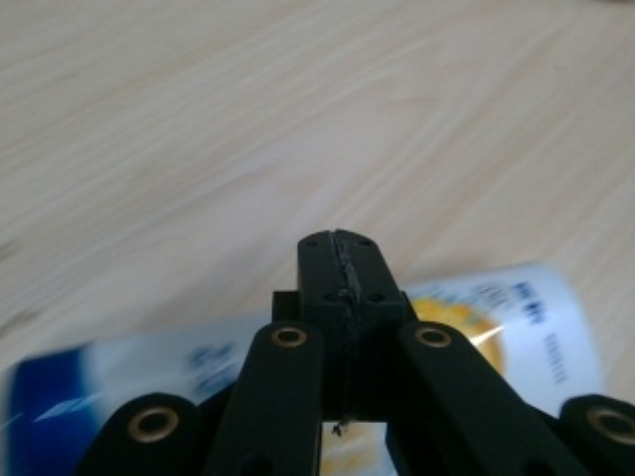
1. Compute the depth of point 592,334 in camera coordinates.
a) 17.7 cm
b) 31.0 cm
a
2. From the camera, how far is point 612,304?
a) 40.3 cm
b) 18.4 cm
b
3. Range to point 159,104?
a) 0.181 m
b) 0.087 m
a
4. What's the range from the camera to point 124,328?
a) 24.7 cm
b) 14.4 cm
b
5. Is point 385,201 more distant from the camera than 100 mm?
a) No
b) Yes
b
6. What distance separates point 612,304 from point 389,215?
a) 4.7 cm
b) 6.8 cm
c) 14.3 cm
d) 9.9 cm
d
